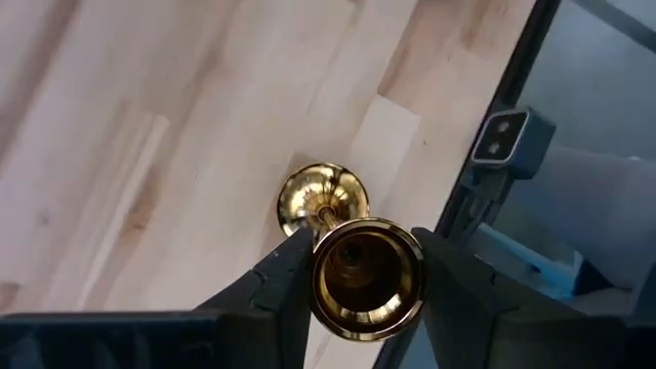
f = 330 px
<question>Point (x=464, y=224) is how far from the camera? I need it in centimeters. Just the number.</question>
<answer>27.3</answer>
<question>I'm trying to tell which is farther from the camera, point (x=316, y=142) or point (x=521, y=240).</question>
<answer>point (x=521, y=240)</answer>
<question>Can you tell how far point (x=25, y=30) is from the camera? I need it in centimeters. Just the number.</question>
<answer>22.9</answer>
<question>depth from camera for point (x=107, y=138)
I need it in centimeters. Just the number.</question>
<answer>24.1</answer>
